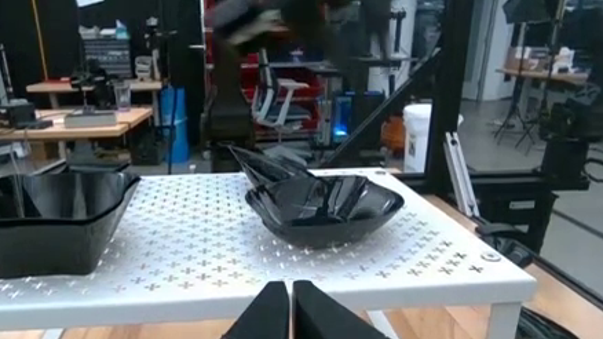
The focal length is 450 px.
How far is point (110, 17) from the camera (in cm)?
469.6
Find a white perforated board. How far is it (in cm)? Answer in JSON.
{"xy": [194, 257], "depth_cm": 24.3}
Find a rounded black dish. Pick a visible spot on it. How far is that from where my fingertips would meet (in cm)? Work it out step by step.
Where the fingertips would meet: at (292, 305), depth: about 11.0 cm
Rounded black dish: at (328, 207), depth: about 28.2 cm
Forward = object depth - fingertip depth = 28.2 - 11.0 = 17.2 cm
Right of the fingertips: about 3.8 cm
Down from the fingertips: about -3.2 cm
Straight-line distance = sqrt(forward^2 + right^2 + down^2) = sqrt(17.2^2 + 3.8^2 + (-3.2)^2) = 17.9 cm
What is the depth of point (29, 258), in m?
0.21
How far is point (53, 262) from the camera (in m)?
0.21
